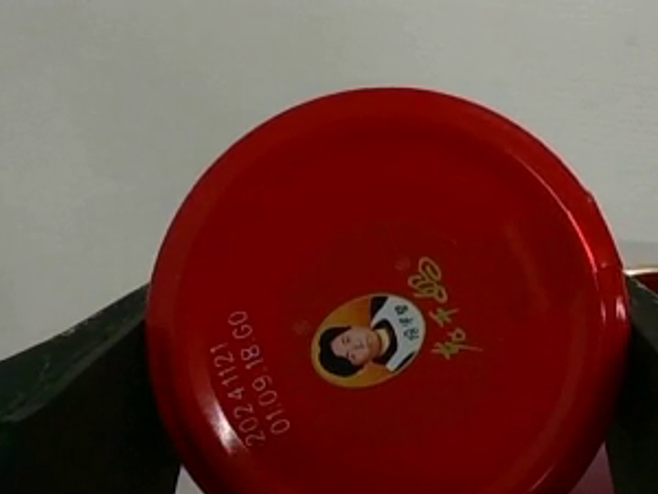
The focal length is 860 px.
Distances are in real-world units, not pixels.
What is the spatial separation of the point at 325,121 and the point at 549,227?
0.035 m

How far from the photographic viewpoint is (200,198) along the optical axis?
0.400 ft

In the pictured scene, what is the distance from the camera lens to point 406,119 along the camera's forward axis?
0.121 meters

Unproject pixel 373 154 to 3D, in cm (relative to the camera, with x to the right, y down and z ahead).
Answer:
(0.7, -1.3, 12.0)

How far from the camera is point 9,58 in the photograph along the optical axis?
39.2 centimetres

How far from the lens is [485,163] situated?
0.119m

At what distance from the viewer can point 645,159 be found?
37.6cm

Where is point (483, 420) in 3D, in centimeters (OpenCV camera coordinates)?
(2.1, 2.3, 11.4)

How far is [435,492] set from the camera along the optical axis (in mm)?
113

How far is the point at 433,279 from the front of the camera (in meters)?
0.117

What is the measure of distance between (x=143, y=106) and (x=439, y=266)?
0.959 ft

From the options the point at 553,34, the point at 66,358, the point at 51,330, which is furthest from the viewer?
the point at 553,34

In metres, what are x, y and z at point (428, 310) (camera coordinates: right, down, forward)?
(0.014, 0.009, 0.117)

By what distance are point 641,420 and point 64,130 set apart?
12.63 inches

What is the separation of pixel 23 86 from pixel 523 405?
1.088 ft

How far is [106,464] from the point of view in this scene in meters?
0.109

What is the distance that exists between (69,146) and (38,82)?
34mm

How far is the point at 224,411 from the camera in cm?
11.6

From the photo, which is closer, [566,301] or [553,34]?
[566,301]

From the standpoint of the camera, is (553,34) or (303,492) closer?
(303,492)

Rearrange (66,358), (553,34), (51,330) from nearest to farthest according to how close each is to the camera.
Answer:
(66,358) → (51,330) → (553,34)

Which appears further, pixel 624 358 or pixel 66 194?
pixel 66 194
